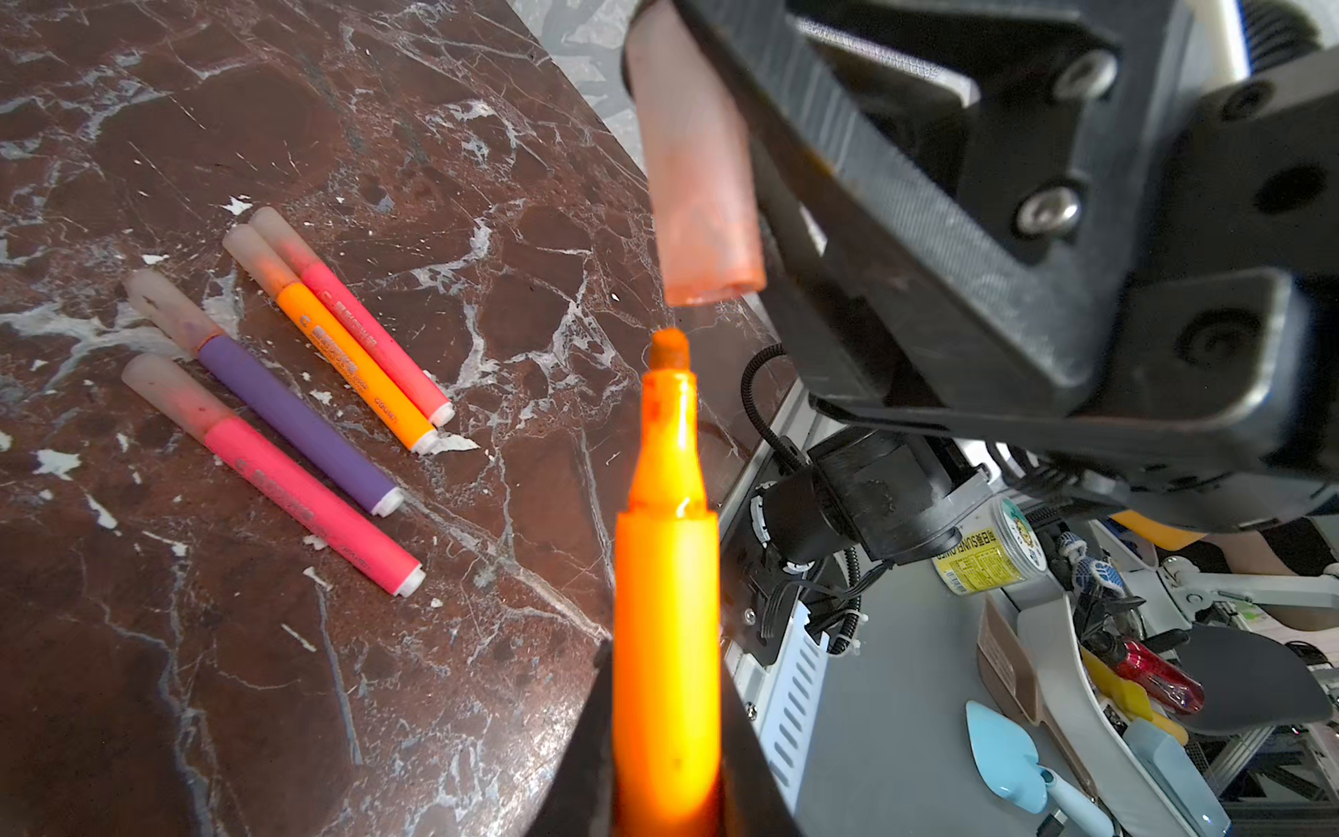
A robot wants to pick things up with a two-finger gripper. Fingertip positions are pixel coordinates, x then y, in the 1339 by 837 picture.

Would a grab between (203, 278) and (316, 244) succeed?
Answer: No

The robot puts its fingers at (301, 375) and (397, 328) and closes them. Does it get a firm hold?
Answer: Yes

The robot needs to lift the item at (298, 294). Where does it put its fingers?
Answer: [[292, 360], [387, 322]]

